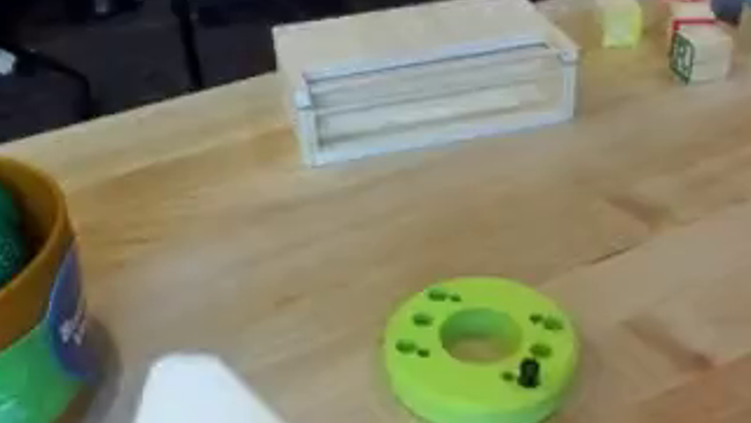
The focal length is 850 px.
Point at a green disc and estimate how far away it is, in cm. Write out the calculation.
Location: (483, 340)
Opposite edges: (384, 356), (576, 356)
Size in the image = 576 − 384 = 192 px
Real size ≈ 8.5 cm
Depth = focal length × real size / size in the image = 850 × 8.5 / 192 = 37.6 cm
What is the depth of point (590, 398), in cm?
38.2
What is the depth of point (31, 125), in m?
2.49
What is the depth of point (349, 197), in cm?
52.0
